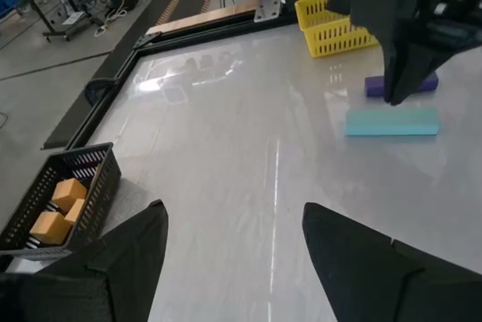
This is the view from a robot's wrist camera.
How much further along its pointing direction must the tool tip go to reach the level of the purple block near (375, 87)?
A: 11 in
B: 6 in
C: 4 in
A: 11 in
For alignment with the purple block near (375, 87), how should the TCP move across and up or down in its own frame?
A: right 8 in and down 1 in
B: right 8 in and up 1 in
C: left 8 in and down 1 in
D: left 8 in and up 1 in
B: right 8 in and up 1 in
